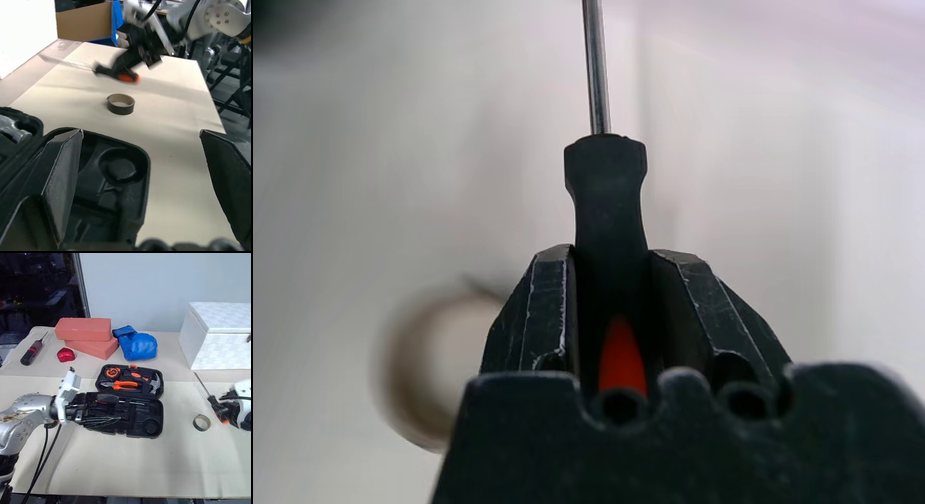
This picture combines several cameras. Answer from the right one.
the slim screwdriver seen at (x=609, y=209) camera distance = 10.0 centimeters.
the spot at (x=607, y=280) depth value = 9.5 centimeters.
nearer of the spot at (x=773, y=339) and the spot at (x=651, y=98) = The spot at (x=773, y=339).
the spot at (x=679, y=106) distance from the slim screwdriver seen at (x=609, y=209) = 7.9 centimeters.
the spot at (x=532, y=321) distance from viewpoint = 6.7 centimeters.
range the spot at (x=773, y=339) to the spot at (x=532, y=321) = 3.8 centimeters.
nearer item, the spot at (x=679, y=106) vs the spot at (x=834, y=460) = The spot at (x=834, y=460).
